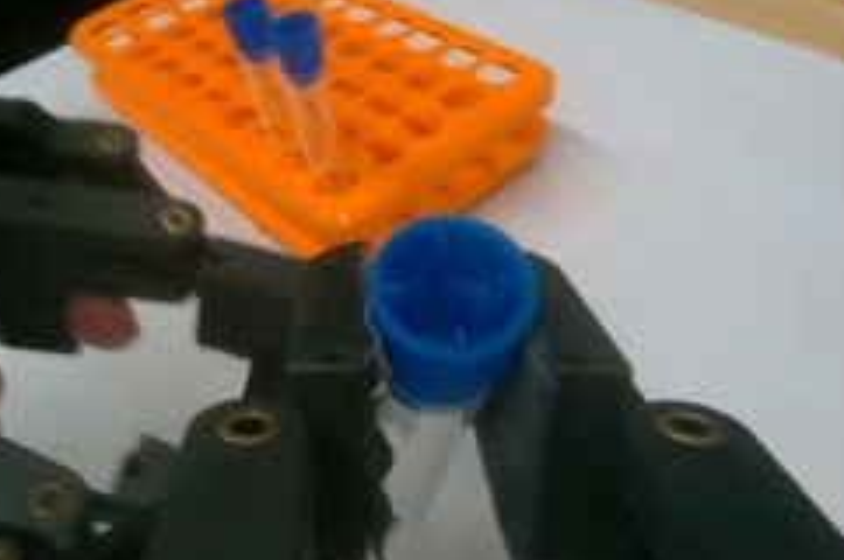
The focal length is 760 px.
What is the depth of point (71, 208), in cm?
13.4
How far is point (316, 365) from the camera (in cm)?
7.6
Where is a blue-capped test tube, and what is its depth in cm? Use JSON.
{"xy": [295, 29], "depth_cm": 24.0}
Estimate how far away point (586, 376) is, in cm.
7.4
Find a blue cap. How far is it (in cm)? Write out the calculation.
Pixel: (450, 295)
Opposite edges: (429, 217), (482, 395)
Span in the image = sqrt((482 - 429)^2 + (395 - 217)^2) = 186 px
True span ≈ 2.2 cm
Distance from the camera = focal length * true span / span in the image = 760 * 2.2 / 186 = 9.0 cm
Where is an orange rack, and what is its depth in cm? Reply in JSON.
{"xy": [439, 99], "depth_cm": 31.1}
